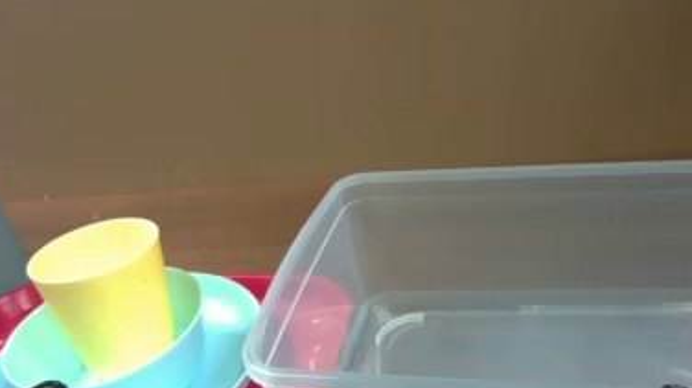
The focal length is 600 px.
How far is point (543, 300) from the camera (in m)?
0.385
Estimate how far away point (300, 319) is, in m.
0.295
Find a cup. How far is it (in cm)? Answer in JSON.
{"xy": [96, 269], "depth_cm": 35.6}
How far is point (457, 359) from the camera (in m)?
0.359
